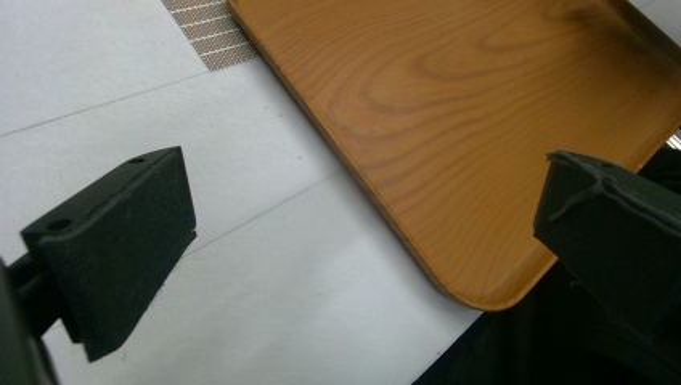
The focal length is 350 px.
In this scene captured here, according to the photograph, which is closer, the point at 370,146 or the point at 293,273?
the point at 293,273

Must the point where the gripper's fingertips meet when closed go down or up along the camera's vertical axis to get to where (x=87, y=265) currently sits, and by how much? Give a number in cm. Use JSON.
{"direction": "down", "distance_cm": 1.7}

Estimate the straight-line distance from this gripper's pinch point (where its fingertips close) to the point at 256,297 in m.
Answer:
0.087

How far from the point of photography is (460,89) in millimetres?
250

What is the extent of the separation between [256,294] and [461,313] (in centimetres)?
10.7

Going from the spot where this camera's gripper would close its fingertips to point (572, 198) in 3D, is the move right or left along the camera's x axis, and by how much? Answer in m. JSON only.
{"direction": "right", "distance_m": 0.046}

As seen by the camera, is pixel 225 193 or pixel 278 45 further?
pixel 278 45

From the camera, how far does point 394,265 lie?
0.186 meters

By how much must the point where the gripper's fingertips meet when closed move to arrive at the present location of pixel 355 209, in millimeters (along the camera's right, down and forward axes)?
(4, 14, 87)

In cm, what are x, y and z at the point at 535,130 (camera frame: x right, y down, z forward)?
(14.3, -4.6, 25.4)

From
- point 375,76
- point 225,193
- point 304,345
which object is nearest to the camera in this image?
point 304,345

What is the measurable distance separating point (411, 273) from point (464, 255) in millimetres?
34

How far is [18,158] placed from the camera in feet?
0.517

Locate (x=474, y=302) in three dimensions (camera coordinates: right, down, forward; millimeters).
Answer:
(69, 56, 178)

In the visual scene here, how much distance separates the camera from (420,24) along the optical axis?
26.9 cm

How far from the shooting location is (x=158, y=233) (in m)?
0.076

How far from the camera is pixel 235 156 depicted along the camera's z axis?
188 millimetres

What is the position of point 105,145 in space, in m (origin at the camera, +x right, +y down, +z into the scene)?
(-0.116, -0.024, 0.171)

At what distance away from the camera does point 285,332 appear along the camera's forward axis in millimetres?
158

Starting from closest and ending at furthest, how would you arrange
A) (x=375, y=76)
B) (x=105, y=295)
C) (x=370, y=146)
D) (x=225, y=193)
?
(x=105, y=295)
(x=225, y=193)
(x=370, y=146)
(x=375, y=76)

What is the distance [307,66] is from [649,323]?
206 millimetres

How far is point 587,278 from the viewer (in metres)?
0.073

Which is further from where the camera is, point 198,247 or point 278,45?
point 278,45

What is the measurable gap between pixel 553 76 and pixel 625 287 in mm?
279

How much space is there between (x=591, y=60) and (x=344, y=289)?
0.312 meters

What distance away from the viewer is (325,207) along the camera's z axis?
0.189 m
